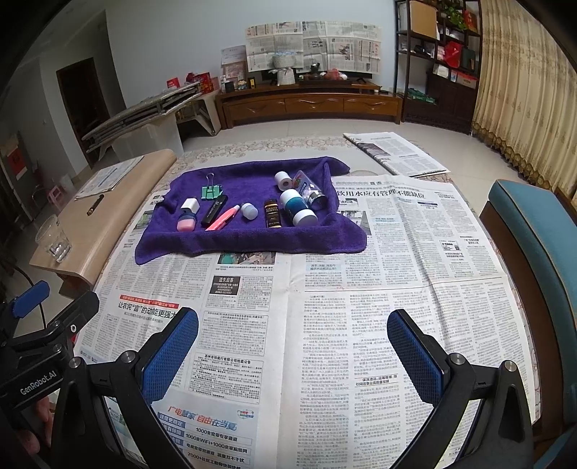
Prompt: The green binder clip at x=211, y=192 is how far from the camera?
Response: ~42.4 centimetres.

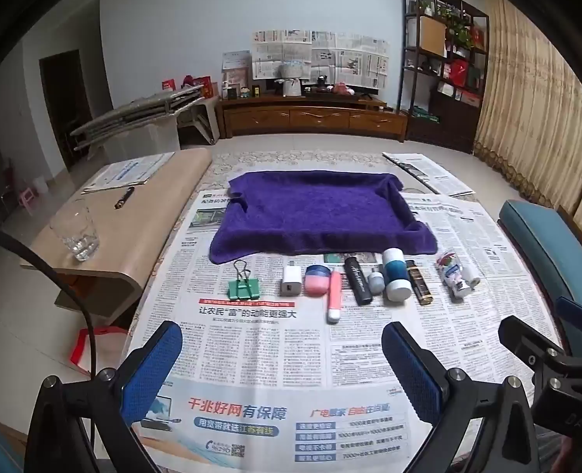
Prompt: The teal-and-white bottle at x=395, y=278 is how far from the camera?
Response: ~30.3 centimetres.

